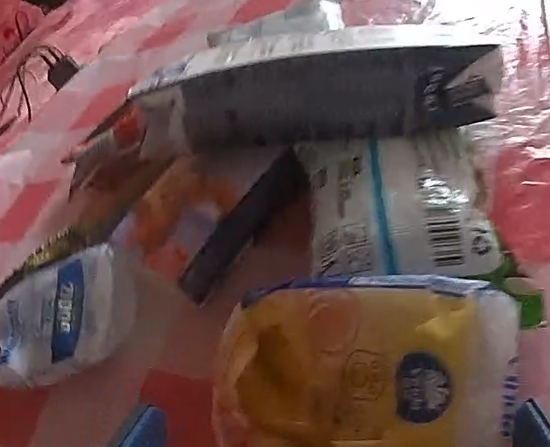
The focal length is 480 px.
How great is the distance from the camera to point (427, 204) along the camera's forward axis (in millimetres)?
129

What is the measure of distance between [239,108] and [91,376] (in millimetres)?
121

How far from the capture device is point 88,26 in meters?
1.158

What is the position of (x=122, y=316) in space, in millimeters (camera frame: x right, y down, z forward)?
(-62, 35, 183)

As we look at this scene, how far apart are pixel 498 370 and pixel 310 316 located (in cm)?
4.7

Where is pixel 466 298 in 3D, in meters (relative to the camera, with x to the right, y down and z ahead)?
(0.043, 0.017, 0.102)

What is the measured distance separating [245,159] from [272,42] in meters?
0.046

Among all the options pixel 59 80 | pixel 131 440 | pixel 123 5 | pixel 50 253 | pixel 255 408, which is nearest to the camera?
pixel 131 440

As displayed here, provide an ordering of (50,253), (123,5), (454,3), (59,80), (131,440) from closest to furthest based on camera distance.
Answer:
(131,440)
(50,253)
(454,3)
(59,80)
(123,5)

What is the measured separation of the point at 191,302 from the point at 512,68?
0.181 m

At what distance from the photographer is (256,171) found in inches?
7.21

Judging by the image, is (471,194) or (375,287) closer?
(375,287)

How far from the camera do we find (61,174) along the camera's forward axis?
0.322 m

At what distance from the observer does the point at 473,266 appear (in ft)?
0.393

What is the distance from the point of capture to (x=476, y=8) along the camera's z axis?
0.256 metres

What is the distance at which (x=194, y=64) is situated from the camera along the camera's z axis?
16.8 centimetres

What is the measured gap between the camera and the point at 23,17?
5.221ft

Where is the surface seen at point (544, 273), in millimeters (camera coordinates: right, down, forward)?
(82, 14, 131)

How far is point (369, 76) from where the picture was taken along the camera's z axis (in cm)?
14.9

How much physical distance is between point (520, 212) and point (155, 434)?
5.25 inches

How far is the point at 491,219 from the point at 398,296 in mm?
67

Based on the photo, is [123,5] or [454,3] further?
[123,5]

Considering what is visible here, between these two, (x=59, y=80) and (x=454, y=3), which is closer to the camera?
(x=454, y=3)
